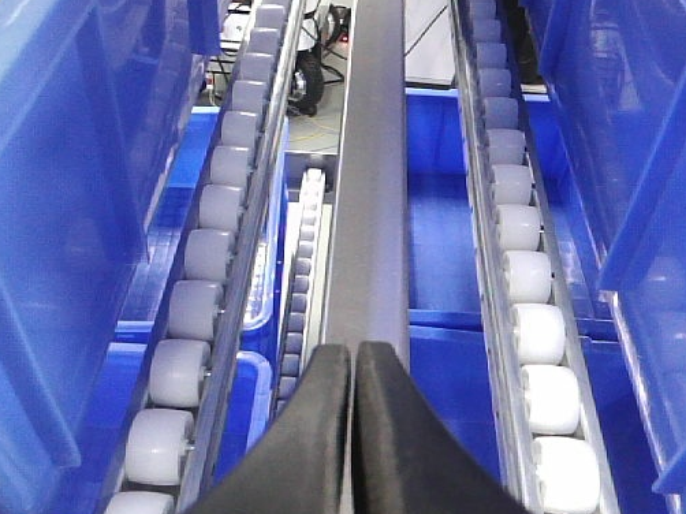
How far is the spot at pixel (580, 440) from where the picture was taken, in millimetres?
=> I'd say 297 mm.
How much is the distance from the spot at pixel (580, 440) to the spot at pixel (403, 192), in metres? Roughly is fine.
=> It comes to 0.15 m.
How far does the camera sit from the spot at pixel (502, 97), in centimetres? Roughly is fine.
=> Roughly 47 cm.
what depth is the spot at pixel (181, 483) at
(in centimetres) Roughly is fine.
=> It's roughly 29 cm from the lens.
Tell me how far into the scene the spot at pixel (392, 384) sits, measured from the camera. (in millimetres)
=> Close to 98 mm.
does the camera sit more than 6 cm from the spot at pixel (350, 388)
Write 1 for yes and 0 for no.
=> 1
